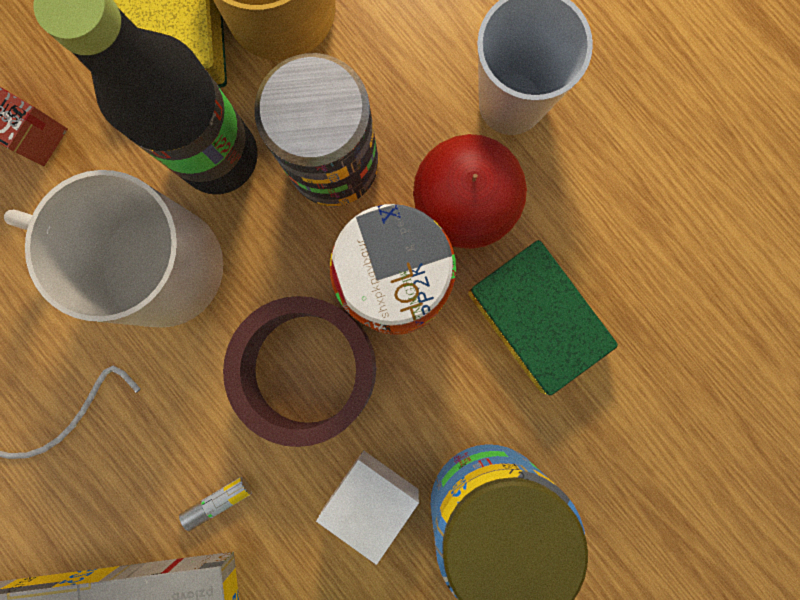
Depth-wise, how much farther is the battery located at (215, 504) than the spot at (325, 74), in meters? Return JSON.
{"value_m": 0.090}

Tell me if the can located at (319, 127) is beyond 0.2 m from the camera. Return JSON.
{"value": true}

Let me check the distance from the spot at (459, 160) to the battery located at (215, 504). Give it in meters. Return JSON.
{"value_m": 0.286}

